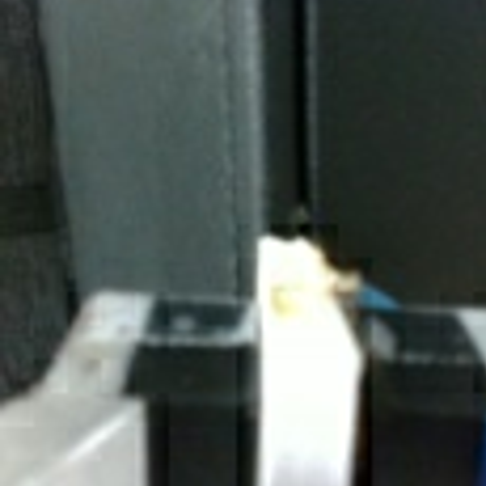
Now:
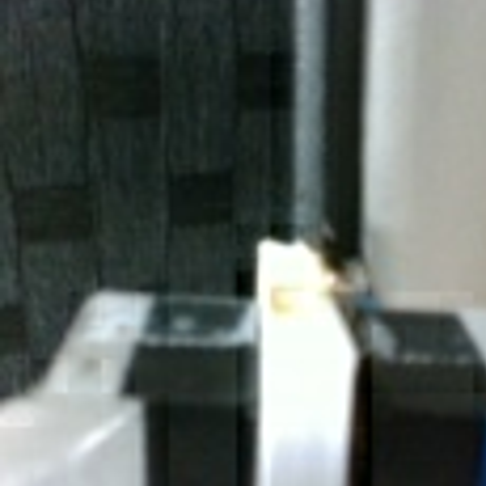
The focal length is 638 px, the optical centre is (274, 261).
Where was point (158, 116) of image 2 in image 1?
out of view
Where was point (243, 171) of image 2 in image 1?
out of view
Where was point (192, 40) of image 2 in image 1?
out of view
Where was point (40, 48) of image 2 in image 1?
out of view
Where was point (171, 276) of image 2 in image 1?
out of view
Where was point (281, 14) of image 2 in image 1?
out of view
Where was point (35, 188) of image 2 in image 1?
out of view
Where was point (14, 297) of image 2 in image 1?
out of view
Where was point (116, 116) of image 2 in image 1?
out of view
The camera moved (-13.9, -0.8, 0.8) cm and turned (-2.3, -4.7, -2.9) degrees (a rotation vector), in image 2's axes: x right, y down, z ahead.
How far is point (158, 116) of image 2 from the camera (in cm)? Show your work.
In image 1: out of view, so can't triangulate
Depth by eye ≈ 30.9 cm
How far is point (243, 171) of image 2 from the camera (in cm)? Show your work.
In image 1: out of view, so can't triangulate
Depth by eye ≈ 33.5 cm
